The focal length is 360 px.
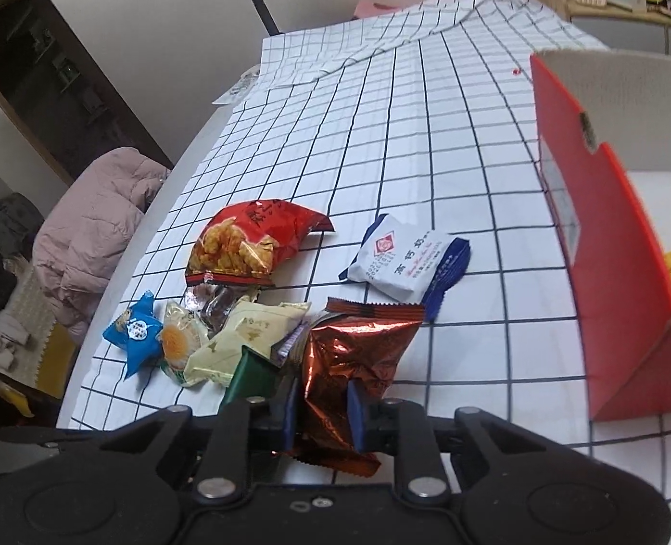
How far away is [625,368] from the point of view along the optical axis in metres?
0.102

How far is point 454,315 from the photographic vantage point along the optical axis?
21.4cm

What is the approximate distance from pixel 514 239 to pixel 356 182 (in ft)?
0.533

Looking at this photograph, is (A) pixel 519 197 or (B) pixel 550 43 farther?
(B) pixel 550 43

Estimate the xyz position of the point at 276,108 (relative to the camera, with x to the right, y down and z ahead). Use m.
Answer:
(-0.097, -0.279, 0.560)

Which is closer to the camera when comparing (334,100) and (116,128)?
(334,100)

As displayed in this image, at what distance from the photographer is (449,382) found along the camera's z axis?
18.9cm

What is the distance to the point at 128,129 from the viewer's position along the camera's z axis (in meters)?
2.368

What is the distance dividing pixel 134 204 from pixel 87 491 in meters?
1.050

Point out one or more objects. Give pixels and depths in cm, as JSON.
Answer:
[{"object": "red box", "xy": [620, 272], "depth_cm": 11.1}, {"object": "copper foil packet", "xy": [355, 359], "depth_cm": 13.8}]

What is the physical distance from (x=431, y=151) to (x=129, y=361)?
0.337 meters

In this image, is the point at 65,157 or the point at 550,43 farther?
the point at 65,157

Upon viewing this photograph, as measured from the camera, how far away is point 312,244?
0.996 feet

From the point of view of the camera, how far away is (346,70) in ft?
1.856

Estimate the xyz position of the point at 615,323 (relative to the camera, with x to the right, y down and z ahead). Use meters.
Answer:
(0.119, 0.018, 0.116)

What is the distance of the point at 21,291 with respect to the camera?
1.227m

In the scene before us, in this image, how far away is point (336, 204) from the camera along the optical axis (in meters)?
0.327

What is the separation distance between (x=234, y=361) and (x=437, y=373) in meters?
0.127
